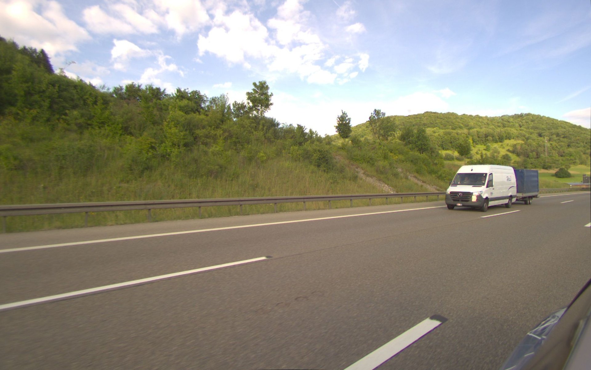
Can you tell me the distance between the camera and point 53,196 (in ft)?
42.0

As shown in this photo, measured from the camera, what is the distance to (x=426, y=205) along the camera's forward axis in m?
18.8

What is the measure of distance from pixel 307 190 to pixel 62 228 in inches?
637

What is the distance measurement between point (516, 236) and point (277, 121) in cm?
2913

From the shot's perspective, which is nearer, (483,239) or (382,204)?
(483,239)

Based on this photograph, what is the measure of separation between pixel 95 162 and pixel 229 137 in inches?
524

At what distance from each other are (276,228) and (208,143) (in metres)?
17.2

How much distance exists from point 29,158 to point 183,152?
771 cm

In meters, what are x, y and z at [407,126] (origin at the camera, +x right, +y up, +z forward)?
(28.99, 13.25, 76.57)

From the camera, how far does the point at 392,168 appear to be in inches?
1391

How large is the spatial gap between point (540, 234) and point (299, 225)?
721 centimetres

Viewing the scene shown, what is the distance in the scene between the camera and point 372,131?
75.7 metres

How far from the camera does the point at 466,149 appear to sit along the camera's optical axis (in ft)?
201

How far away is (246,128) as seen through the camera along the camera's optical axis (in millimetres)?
26451

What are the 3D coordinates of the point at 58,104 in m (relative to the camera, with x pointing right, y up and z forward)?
(-15.62, 4.97, 20.46)

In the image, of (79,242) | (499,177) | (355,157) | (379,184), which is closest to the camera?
(79,242)

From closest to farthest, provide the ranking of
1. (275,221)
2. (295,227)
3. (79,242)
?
(79,242)
(295,227)
(275,221)

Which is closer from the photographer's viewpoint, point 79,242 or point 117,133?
point 79,242

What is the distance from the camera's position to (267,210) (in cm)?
1585

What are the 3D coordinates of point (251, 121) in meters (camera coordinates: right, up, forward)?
(-4.21, 6.00, 31.84)

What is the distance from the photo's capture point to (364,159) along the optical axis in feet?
121

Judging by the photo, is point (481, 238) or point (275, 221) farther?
point (275, 221)

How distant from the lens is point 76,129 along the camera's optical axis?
2024 centimetres
